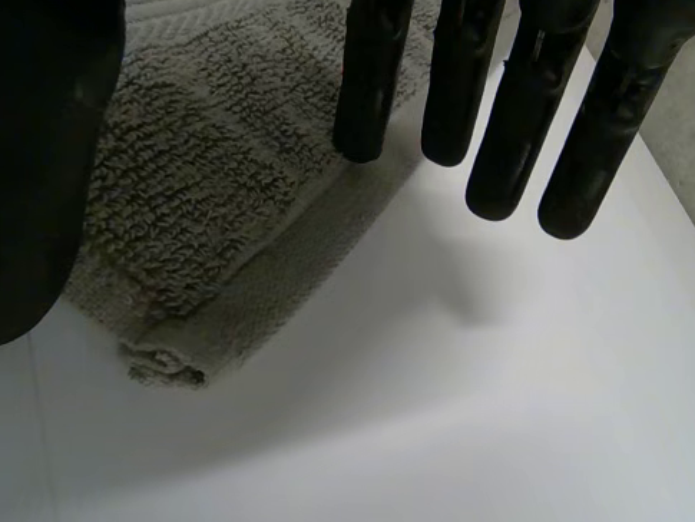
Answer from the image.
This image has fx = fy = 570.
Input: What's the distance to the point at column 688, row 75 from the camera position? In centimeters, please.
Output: about 50.8 cm
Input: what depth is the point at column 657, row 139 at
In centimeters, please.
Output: about 52.5 cm
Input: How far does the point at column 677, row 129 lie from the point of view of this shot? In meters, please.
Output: about 0.513 m
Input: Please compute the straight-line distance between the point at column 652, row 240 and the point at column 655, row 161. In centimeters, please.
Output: about 20.4 cm
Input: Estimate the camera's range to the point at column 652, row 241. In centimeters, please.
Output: about 36.1 cm
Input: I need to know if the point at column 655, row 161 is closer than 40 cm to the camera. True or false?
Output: false
